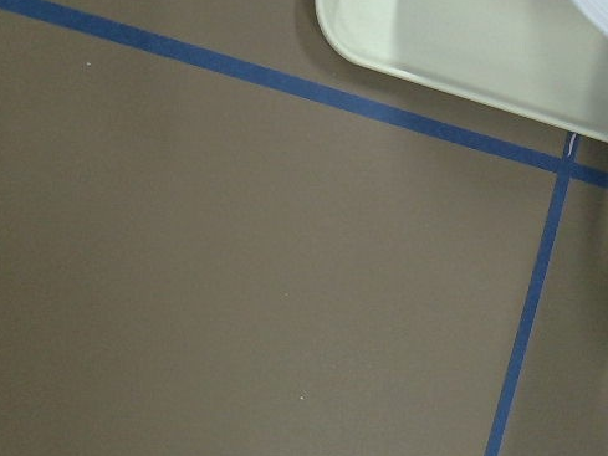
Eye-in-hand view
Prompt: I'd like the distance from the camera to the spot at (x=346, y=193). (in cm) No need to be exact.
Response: 33 centimetres

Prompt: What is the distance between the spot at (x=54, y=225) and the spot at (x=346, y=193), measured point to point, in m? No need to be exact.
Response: 0.16 metres

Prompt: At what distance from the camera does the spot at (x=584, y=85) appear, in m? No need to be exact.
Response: 0.36 metres

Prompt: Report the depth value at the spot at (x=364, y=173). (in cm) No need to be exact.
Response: 34 centimetres

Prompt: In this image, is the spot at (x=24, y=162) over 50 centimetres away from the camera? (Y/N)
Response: N

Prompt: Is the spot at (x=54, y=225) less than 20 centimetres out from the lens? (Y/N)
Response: N

